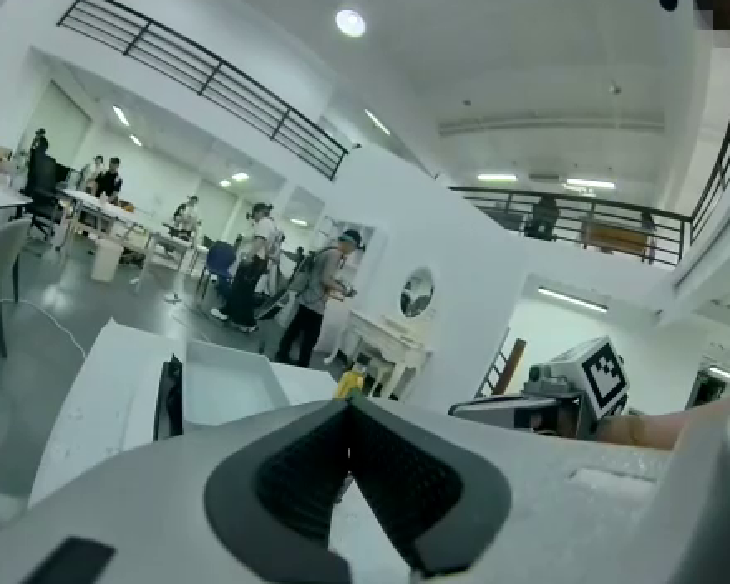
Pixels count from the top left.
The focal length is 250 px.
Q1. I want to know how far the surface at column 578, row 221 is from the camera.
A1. 3253 millimeters or so.

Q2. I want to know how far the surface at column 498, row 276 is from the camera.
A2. 2428 millimeters or so.

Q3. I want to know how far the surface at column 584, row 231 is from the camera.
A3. 3185 millimeters or so.

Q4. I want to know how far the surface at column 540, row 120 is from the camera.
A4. 3499 millimeters or so.

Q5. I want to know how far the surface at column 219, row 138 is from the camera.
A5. 3383 millimeters or so.

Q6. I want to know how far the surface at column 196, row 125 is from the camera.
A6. 3058 millimeters or so.

